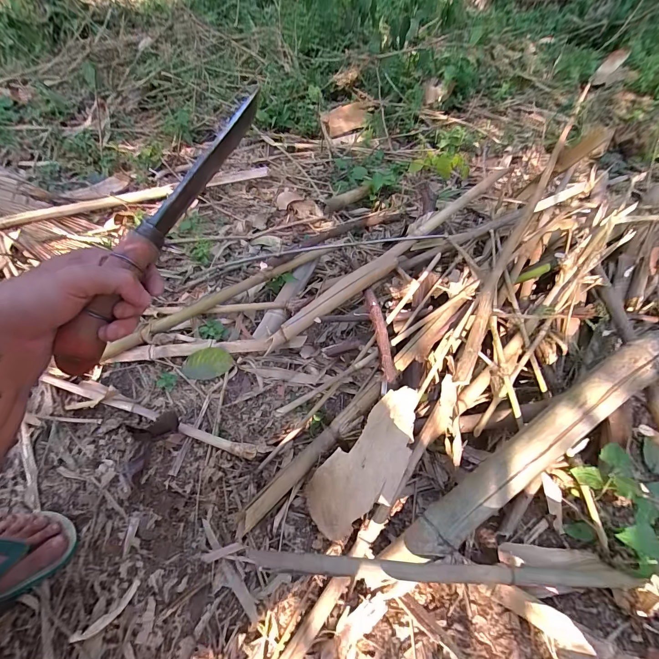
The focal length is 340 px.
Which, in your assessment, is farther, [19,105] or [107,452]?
[19,105]

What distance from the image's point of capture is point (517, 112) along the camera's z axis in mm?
1690

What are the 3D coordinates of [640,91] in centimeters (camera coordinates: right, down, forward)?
(170.7, -130.7, 188.9)

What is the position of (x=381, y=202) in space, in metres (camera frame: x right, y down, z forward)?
(0.172, -0.422, 1.142)

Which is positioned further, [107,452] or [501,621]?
[107,452]

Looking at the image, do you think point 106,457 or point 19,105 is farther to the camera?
point 19,105

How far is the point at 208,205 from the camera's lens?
112.6cm

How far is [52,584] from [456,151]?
5.595ft

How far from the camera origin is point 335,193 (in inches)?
45.13

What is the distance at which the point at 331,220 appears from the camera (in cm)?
105.3

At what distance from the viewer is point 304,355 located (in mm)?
746

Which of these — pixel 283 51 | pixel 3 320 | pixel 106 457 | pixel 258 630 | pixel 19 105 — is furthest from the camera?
pixel 283 51

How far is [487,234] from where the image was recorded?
74.7cm

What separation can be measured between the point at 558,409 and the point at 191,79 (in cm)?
210.3

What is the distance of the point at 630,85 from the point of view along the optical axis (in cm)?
193.8

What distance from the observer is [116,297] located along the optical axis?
283 mm

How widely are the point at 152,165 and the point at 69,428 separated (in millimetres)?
1053

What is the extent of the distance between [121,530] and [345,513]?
13.98 inches

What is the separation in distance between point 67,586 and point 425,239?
2.915 ft

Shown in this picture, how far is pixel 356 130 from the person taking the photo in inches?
59.76

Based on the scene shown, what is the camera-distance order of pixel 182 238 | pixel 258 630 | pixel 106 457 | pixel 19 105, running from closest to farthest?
pixel 258 630 → pixel 106 457 → pixel 182 238 → pixel 19 105

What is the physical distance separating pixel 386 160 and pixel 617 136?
0.991 m

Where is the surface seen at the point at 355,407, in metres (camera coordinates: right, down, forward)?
(0.044, 0.130, 0.576)
